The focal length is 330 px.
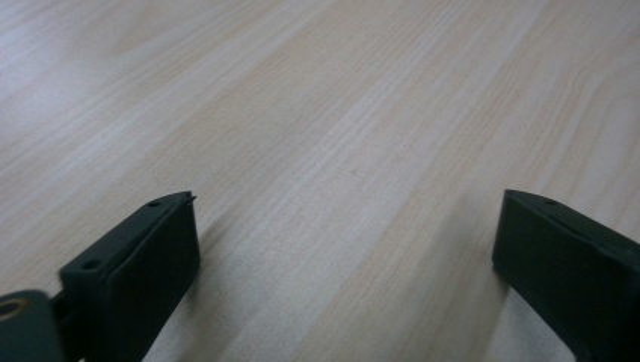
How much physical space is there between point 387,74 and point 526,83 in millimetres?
57

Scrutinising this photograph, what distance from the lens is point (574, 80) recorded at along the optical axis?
0.444 ft

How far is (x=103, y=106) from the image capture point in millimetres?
127

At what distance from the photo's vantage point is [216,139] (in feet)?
0.395

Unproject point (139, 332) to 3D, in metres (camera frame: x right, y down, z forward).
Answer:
(-0.035, 0.029, 0.062)

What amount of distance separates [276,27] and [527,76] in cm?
11.0

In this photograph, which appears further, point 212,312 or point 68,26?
point 68,26

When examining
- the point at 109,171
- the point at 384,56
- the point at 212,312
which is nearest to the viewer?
the point at 212,312

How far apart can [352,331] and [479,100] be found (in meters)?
0.099

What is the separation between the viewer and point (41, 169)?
0.373 ft

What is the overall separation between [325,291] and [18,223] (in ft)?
0.329

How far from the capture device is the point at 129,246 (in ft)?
0.200

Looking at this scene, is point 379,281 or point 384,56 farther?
point 384,56

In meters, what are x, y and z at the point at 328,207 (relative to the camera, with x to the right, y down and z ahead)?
(0.003, 0.009, 0.108)

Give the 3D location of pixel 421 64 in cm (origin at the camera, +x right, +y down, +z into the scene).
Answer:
(4.3, -5.0, 13.9)

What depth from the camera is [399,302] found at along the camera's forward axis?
94mm

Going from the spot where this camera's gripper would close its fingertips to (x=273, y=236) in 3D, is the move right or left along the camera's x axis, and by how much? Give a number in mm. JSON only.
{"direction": "left", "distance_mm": 24}

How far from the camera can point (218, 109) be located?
0.416ft

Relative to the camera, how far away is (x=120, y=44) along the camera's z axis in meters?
0.143

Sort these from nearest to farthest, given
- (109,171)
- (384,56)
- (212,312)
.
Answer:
1. (212,312)
2. (109,171)
3. (384,56)

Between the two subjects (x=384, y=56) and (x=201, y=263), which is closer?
(x=201, y=263)

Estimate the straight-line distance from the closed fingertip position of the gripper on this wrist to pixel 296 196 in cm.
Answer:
1.8

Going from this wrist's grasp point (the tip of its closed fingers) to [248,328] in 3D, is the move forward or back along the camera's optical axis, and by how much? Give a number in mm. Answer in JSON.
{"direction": "back", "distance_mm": 22}

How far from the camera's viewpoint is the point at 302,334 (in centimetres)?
9.0

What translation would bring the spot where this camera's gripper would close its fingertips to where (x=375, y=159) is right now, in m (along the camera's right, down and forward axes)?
(0.010, -0.015, 0.004)

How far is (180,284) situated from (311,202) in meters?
0.047

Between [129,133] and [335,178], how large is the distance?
79 millimetres
